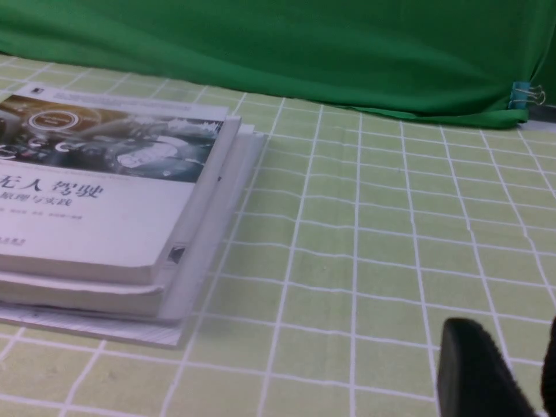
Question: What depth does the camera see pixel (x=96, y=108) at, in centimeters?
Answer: 49.3 centimeters.

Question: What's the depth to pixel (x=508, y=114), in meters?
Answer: Depth: 0.564 meters.

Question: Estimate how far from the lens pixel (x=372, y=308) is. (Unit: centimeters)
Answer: Somewhere near 32.2 centimeters.

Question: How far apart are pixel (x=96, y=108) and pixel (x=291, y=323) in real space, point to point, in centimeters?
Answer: Looks like 29.6 centimeters.

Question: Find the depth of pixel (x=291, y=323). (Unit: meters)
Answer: The camera is 0.309 meters from pixel (x=291, y=323).

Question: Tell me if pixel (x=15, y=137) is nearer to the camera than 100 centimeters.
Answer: yes

